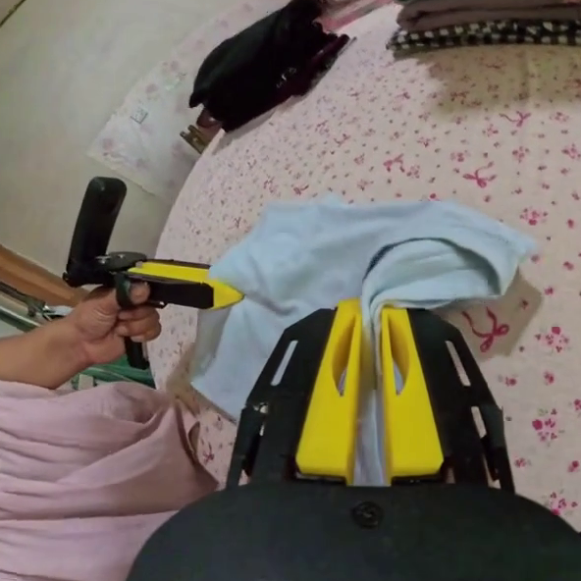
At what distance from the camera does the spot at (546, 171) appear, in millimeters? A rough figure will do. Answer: 144 mm
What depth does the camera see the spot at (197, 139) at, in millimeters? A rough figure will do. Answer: 1694 mm
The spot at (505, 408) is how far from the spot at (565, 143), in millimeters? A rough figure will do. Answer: 232 mm
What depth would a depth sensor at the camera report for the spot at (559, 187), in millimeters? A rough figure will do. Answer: 132 mm
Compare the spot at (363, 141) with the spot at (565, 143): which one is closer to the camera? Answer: the spot at (565, 143)
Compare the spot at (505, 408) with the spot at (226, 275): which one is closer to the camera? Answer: the spot at (505, 408)
